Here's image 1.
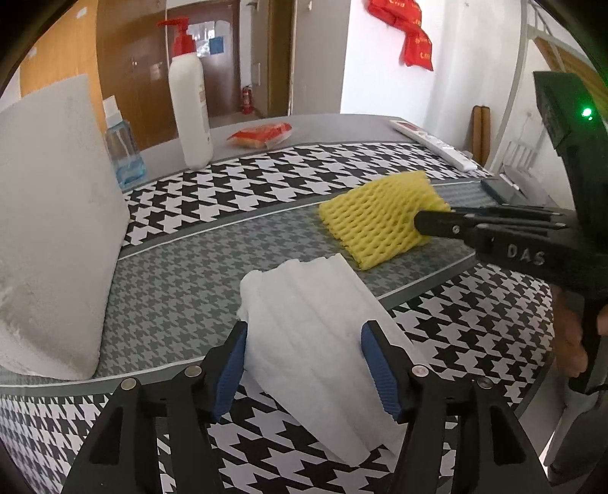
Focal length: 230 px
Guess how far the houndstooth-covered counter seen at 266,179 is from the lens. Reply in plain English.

Judging by eye, the houndstooth-covered counter seen at 266,179 is 9.1in from the camera.

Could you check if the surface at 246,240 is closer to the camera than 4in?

no

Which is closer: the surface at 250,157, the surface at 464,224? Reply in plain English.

Of the surface at 464,224 and the surface at 250,157, the one nearer the lens is the surface at 464,224.

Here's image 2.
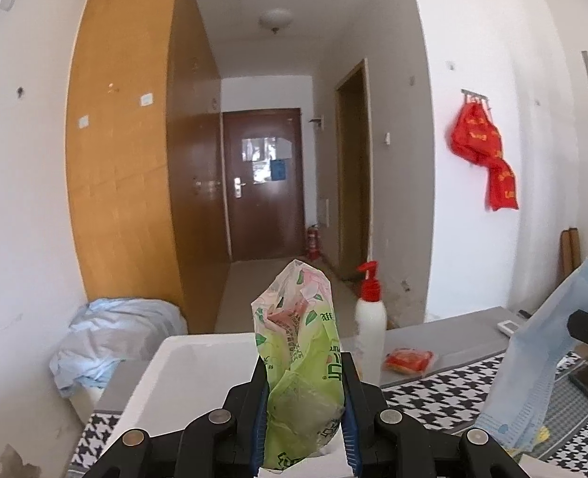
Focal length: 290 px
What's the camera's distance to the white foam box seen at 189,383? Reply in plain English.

The camera sees the white foam box seen at 189,383 at a depth of 10.1in.

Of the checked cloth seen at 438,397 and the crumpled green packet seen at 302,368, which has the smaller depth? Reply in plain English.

Of the checked cloth seen at 438,397 and the crumpled green packet seen at 302,368, the lower depth value goes to the crumpled green packet.

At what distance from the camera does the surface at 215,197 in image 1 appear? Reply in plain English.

Looking through the camera, the surface at 215,197 in image 1 is about 8.2in away.

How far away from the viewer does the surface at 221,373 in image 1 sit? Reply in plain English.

The depth of the surface at 221,373 in image 1 is 2.9in.

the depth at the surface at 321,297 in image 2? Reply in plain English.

The range from the camera to the surface at 321,297 in image 2 is 4.4in.

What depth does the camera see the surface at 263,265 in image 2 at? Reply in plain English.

Relative to the camera, the surface at 263,265 in image 2 sits at a depth of 145.6in.

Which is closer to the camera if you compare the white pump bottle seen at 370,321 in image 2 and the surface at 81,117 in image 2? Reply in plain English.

In the depth comparison of the white pump bottle seen at 370,321 in image 2 and the surface at 81,117 in image 2, the closer one is the white pump bottle seen at 370,321 in image 2.

